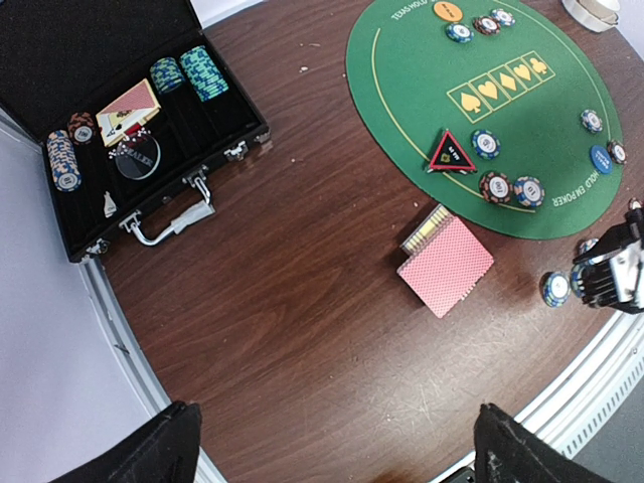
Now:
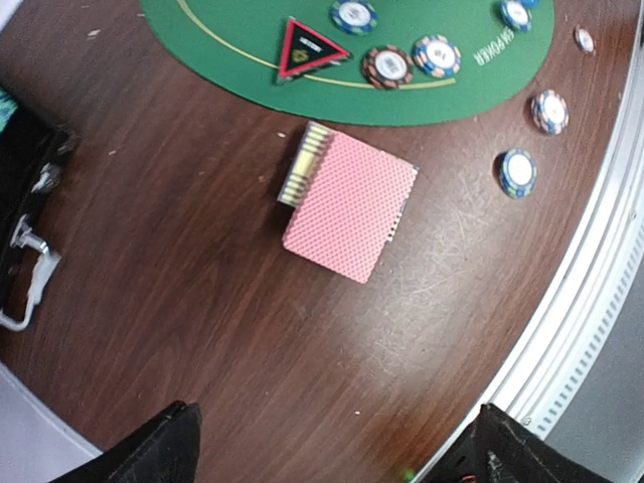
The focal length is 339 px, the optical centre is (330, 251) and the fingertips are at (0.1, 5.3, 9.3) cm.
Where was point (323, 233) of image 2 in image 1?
[426, 275]
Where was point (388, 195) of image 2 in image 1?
[471, 268]
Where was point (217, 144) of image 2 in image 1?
[372, 192]
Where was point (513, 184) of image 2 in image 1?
[551, 295]
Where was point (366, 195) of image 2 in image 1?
[459, 263]
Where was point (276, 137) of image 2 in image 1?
[411, 204]
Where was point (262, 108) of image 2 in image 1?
[409, 181]
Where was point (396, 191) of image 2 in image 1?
[476, 268]
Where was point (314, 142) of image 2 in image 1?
[438, 217]
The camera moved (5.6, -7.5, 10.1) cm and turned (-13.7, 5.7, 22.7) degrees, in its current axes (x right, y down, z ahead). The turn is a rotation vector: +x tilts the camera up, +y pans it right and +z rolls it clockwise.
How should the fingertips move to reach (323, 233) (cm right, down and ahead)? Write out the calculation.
In image 1: (426, 275)
Lens distortion: small
Corrected for the turn = (426, 275) rotated by (13.7, -5.7, -22.7) degrees = (379, 163)
Parallax in y = 163 - 233 = -70 px
Pixels from centre = 163 - 251 = -88 px
Depth = (focal length × move down - pixels from centre × move ahead) / parallax = (339 × (-7.5) - (-88) × 10.1) / (-70) = (-2542.5 - (-888.8)) / (-70) = -1653.7 / (-70) = 23.6 cm
Right of the camera = (x - centre x) × depth / focal length = (323 - 330) × 23.6 / 339 = -0.5 cm
Down from the camera = (y - centre y) × depth / focal length = (233 - 251) × 23.6 / 339 = -1.3 cm
Offset = (right, down, depth) - fingertips = (-0.5, -1.3, 23.6) - (0.1, 5.3, 9.3) = (-0.6, -6.6, 14.3) cm
Would the fingertips close on that exact spot? no
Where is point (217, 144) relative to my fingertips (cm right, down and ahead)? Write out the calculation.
In image 1: (372, 192)
Lens distortion: too large to triangulate
Estimated depth ≈ 25.6 cm
Right of the camera ≈ -9.2 cm
Down from the camera ≈ -8.7 cm
Offset = (right, down, depth) - fingertips = (-9.2, -8.7, 25.6) - (0.1, 5.3, 9.3) = (-9.3, -14.0, 16.3) cm
Would the fingertips close on that exact spot? no
